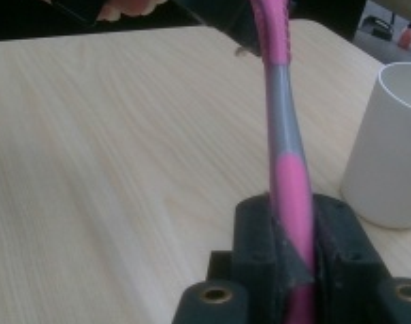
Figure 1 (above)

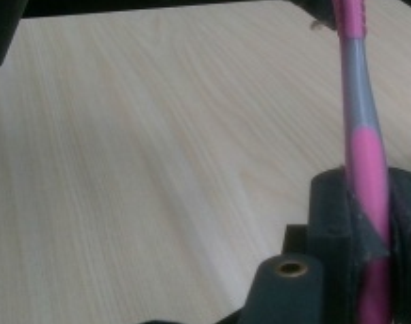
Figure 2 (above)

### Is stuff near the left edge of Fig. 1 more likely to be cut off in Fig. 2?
no

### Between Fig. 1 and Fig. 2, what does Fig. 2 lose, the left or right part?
right

